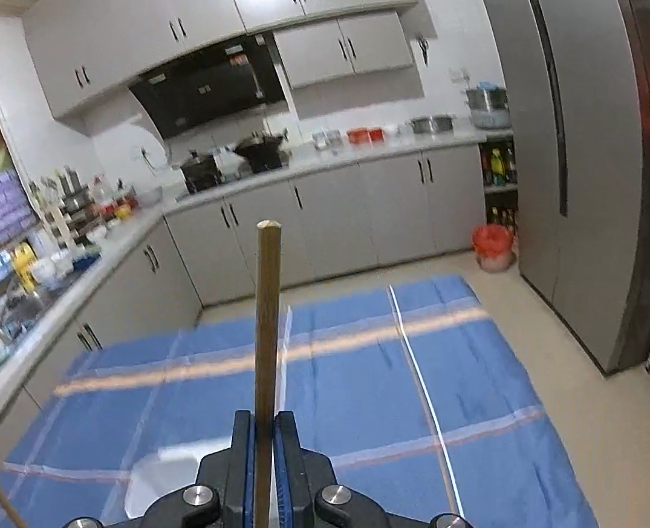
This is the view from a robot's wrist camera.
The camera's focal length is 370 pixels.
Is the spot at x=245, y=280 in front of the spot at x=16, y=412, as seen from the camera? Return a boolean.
false
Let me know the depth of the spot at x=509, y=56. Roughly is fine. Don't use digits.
one hundred forty centimetres
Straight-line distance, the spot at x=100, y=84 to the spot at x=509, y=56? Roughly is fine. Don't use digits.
two hundred twenty-nine centimetres
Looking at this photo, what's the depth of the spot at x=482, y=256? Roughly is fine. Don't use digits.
two hundred eleven centimetres
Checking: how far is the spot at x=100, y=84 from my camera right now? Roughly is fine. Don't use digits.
one hundred eighty-five centimetres
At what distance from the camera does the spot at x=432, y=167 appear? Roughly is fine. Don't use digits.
two hundred eleven centimetres
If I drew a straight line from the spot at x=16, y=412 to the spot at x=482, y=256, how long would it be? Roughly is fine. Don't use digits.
two hundred thirty-three centimetres
